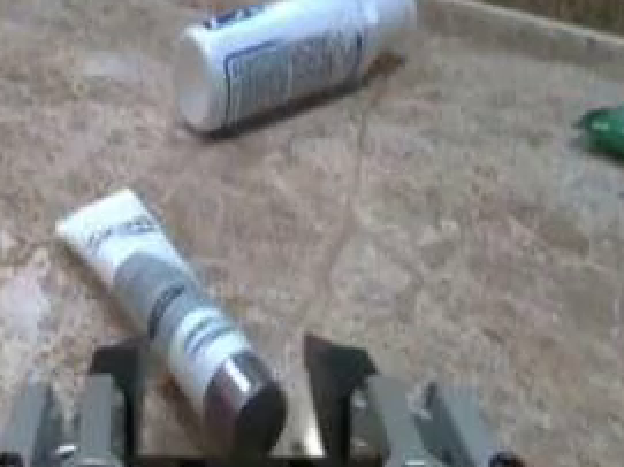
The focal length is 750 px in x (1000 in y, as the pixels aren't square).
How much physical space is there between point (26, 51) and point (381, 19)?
192mm

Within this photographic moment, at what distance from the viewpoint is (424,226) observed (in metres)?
0.317

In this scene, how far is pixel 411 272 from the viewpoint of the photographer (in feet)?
0.969

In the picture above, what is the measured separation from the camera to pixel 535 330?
0.919 ft

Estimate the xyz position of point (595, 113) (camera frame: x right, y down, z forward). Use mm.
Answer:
(133, -44, 379)

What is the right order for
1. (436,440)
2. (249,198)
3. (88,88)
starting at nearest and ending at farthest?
(436,440) → (249,198) → (88,88)

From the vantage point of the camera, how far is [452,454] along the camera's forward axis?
150mm

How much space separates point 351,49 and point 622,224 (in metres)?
0.133

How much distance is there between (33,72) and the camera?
1.228ft

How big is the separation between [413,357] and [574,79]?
215 mm

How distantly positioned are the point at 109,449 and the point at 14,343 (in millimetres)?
124

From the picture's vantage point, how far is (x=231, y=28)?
0.335m

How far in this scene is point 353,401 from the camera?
0.167 meters

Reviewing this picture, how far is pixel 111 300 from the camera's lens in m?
0.262

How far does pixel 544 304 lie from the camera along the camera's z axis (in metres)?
0.292

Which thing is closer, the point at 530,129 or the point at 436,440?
the point at 436,440

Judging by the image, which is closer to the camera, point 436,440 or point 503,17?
point 436,440

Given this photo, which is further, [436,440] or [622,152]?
[622,152]

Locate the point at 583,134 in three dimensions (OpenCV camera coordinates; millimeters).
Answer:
(129, -37, 384)

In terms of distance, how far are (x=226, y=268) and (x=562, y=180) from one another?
0.161m

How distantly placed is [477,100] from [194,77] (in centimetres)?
15.0

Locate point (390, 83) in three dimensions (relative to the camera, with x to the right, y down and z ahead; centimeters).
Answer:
(4.0, -6.0, 40.3)

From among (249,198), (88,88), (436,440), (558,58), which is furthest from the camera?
(558,58)
